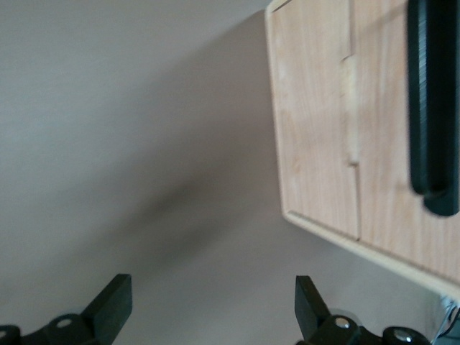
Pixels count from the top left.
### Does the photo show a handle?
yes

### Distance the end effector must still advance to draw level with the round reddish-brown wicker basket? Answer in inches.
no round reddish-brown wicker basket in this image

